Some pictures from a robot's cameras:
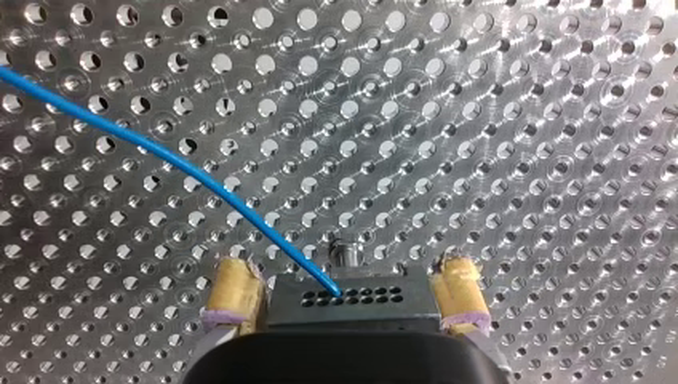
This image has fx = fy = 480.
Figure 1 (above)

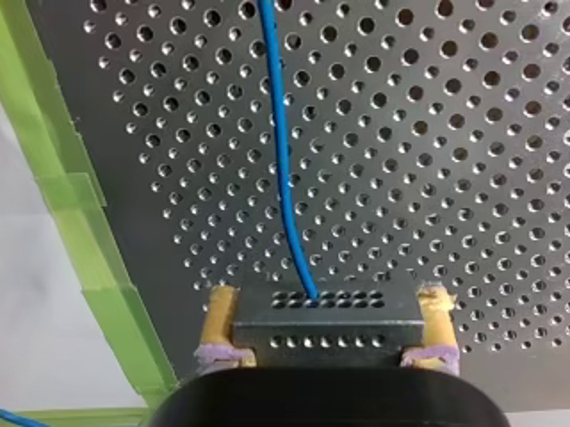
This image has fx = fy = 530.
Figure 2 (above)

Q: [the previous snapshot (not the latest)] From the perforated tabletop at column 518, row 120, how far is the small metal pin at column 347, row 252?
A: The Euclidean distance from the perforated tabletop at column 518, row 120 to the small metal pin at column 347, row 252 measures 13 centimeters.
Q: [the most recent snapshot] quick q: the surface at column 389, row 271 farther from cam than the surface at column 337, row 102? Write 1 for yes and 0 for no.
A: 1
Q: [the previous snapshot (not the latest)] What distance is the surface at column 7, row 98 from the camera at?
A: The surface at column 7, row 98 appears at a camera distance of 26 centimeters.
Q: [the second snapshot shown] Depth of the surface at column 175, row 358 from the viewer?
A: The camera is separated from the surface at column 175, row 358 by 43 centimeters.
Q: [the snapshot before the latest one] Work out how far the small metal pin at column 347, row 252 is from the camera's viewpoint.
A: In camera coordinates, the small metal pin at column 347, row 252 has a depth of 30 centimeters.
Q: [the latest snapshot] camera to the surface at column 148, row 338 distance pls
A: The distance from the camera to the surface at column 148, row 338 is 42 centimeters.
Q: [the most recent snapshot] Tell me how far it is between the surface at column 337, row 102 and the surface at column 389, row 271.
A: The distance of the surface at column 337, row 102 from the surface at column 389, row 271 is about 12 centimeters.
